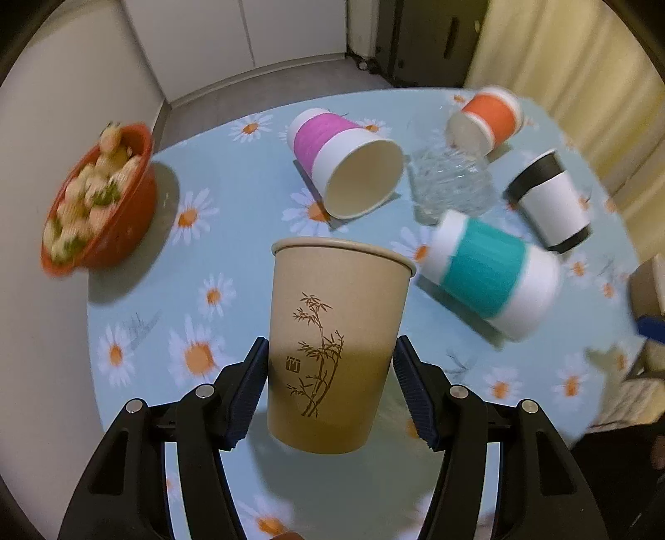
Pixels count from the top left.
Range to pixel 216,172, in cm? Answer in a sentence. Pixel 216,172 sits 24.1 cm from the camera.
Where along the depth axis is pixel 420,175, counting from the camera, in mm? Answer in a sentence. Relative to the camera, pixel 420,175 sits at a depth of 182 mm.
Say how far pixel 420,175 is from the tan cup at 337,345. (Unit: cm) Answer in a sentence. The 3D distance between pixel 420,175 and the tan cup at 337,345 comes to 15.3 cm.
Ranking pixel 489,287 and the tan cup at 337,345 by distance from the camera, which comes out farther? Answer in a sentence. In terms of distance to the camera, between pixel 489,287 and the tan cup at 337,345 the larger belongs to pixel 489,287.
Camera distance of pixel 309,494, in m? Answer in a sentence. The camera sees pixel 309,494 at a depth of 0.143 m.
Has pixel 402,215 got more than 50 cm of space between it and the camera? no
